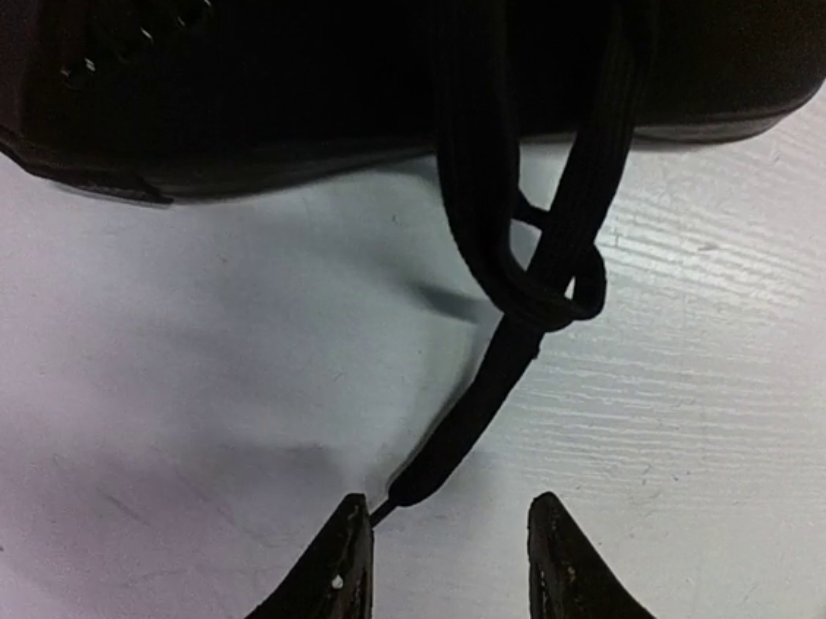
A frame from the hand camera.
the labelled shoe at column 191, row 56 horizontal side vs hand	left
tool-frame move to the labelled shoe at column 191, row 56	left: 5.2 cm / up: 8.7 cm / forward: 2.9 cm
